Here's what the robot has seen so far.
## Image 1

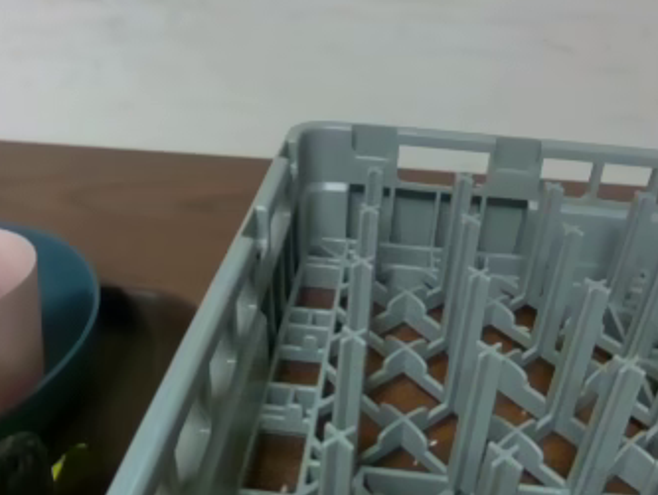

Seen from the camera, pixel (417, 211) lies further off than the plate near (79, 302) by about 0.076 meters.
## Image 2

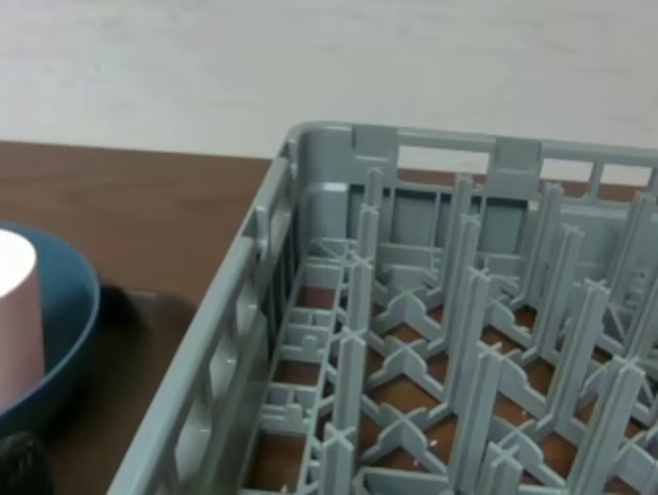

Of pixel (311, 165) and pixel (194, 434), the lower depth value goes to pixel (194, 434).
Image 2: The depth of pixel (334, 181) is 0.417 meters.
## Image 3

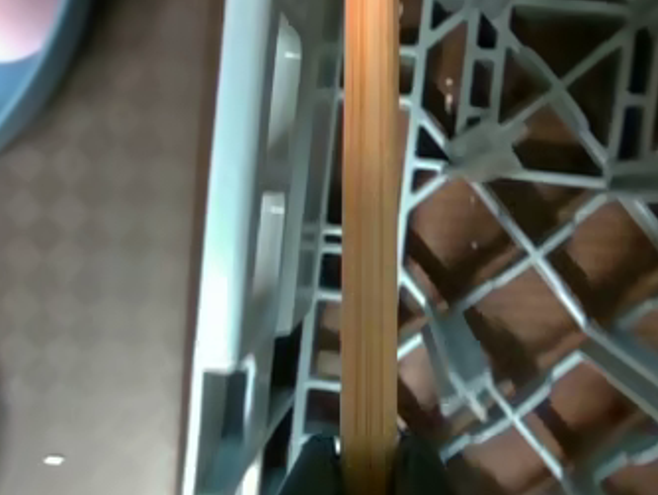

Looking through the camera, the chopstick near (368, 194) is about 0.086 meters away.
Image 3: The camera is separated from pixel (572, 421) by 0.226 meters.
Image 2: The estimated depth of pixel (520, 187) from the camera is 0.404 meters.
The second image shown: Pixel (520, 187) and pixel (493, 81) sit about 0.191 meters from each other.
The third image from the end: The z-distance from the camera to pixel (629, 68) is 0.543 meters.
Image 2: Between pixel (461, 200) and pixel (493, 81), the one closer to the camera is pixel (461, 200).
